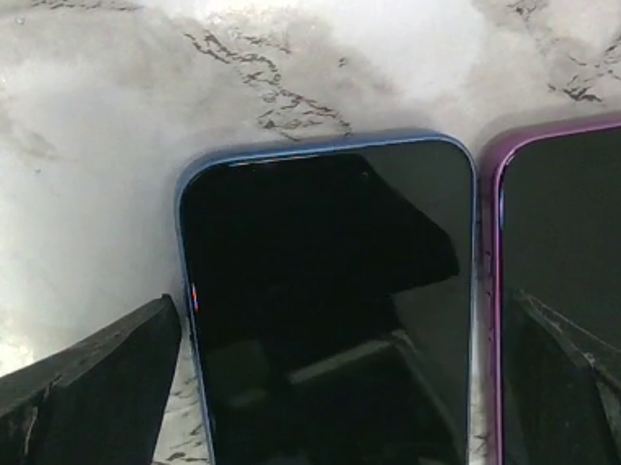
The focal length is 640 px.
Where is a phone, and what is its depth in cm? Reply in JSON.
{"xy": [329, 252], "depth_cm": 15.3}
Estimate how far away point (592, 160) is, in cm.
16.7
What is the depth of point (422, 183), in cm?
15.5
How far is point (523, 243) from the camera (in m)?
0.169
